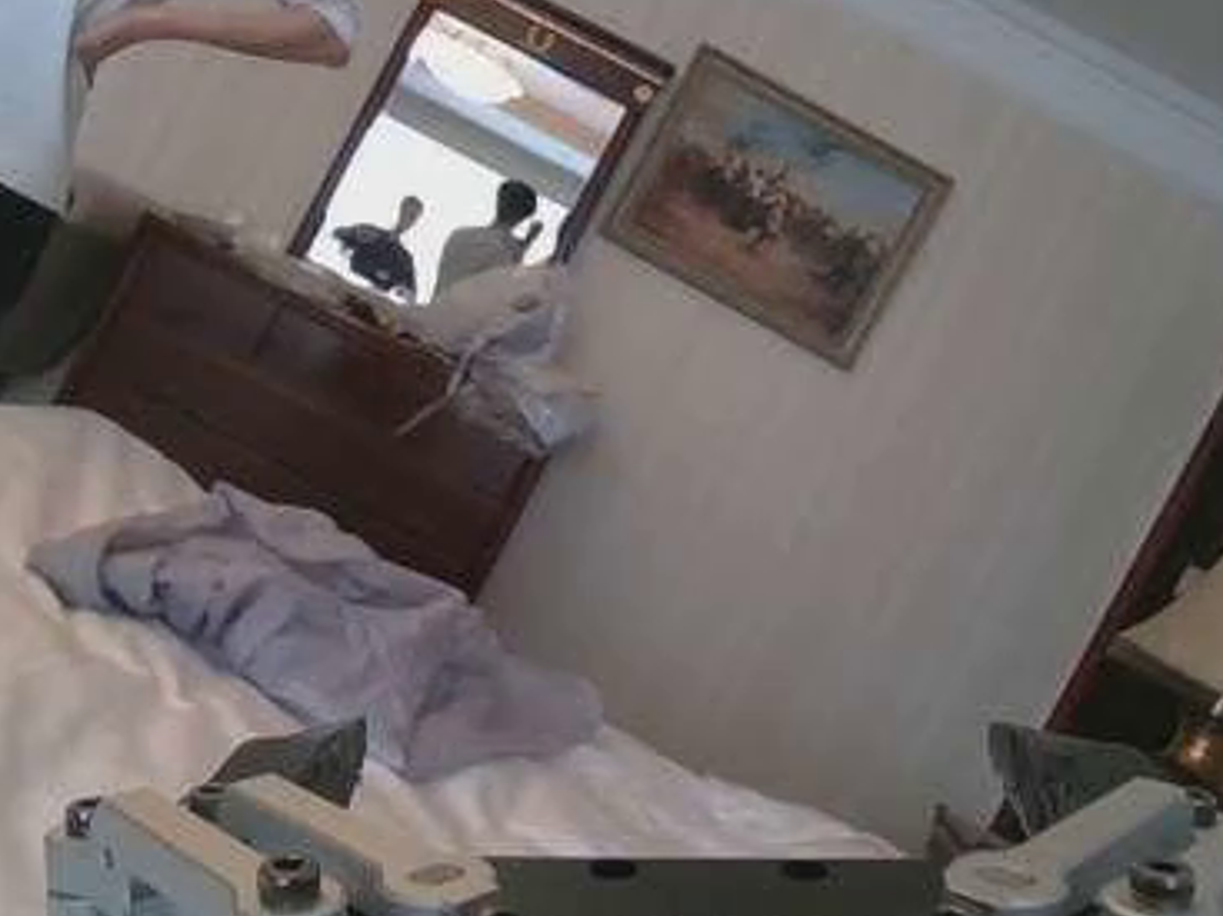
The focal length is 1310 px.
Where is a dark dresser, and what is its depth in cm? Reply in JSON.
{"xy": [278, 394], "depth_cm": 318.7}
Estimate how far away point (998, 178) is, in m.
3.626
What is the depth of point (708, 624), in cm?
366.3
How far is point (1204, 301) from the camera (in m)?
3.619
